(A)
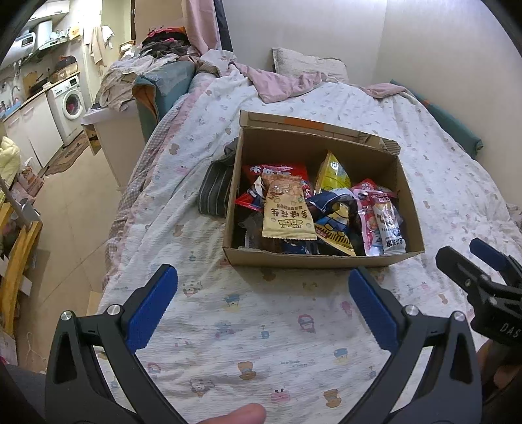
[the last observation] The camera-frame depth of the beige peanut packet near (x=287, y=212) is 23.0 centimetres.
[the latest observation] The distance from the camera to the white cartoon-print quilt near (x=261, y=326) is 22.1 centimetres.
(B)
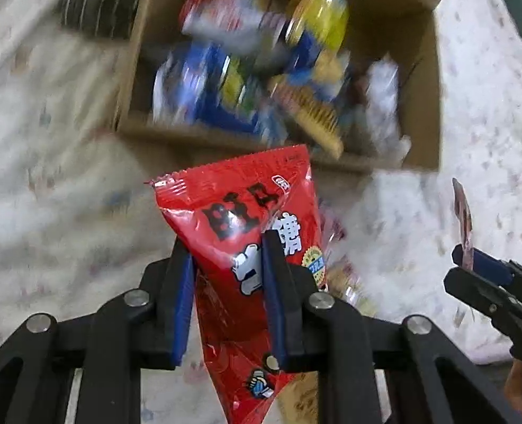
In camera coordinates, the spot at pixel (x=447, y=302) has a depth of 37.0 centimetres.
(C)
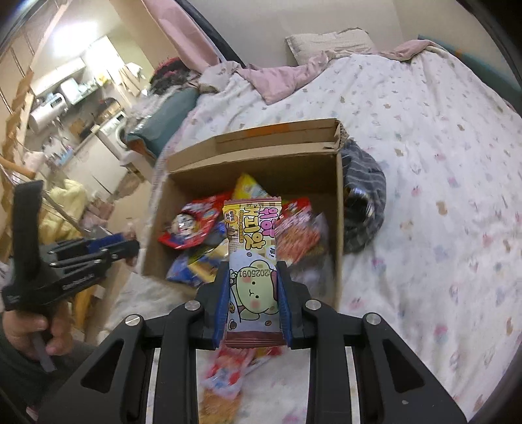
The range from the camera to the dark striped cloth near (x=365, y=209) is 23.8 centimetres.
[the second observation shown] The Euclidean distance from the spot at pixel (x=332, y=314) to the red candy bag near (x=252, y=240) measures 4.2 centimetres.
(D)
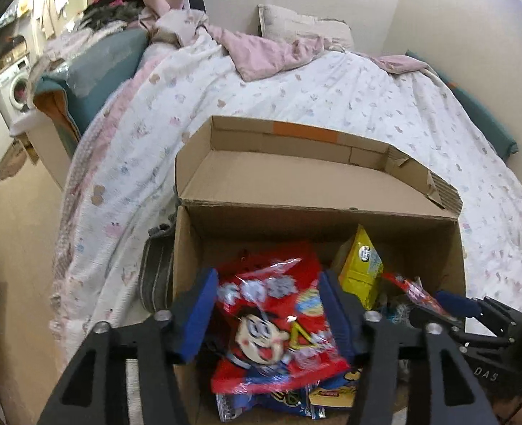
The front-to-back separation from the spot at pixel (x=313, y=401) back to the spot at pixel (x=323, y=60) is 51.5 centimetres.
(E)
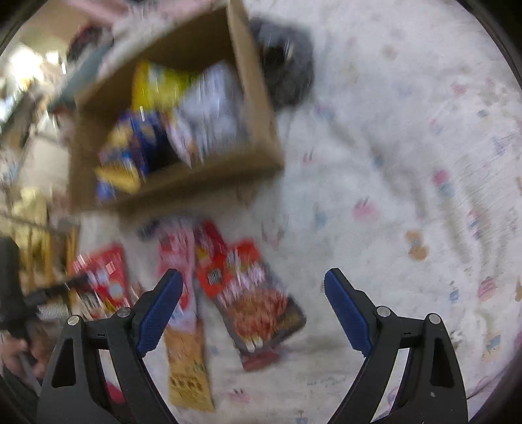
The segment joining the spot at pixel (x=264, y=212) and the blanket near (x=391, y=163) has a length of 12.9 centimetres.
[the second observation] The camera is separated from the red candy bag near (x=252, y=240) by 11.2 centimetres.
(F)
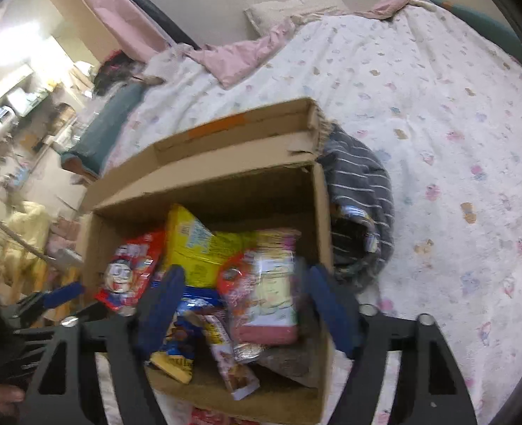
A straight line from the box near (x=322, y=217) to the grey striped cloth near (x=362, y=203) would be 9.0 centimetres long.
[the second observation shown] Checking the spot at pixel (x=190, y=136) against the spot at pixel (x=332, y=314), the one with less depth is the spot at pixel (x=332, y=314).
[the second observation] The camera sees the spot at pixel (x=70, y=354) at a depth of 6.6 centimetres.
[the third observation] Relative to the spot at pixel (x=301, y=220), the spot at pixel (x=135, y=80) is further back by 181.9 centimetres.
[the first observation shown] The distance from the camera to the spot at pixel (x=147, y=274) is 25.5 centimetres.
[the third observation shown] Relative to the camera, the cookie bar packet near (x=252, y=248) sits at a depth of 11.9 centimetres.
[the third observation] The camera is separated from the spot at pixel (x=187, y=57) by 73.0 centimetres.
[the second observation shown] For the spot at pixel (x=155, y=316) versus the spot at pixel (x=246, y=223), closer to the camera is the spot at pixel (x=155, y=316).
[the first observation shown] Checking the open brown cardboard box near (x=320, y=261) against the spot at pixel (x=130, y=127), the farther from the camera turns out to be the spot at pixel (x=130, y=127).
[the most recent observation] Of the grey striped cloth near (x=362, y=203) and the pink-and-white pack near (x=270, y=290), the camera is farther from the grey striped cloth.
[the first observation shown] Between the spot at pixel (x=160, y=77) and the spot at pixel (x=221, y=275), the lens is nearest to the spot at pixel (x=221, y=275).
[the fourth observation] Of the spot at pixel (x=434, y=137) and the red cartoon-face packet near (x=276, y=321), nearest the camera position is the red cartoon-face packet near (x=276, y=321).
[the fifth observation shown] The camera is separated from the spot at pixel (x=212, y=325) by 17.3 centimetres.
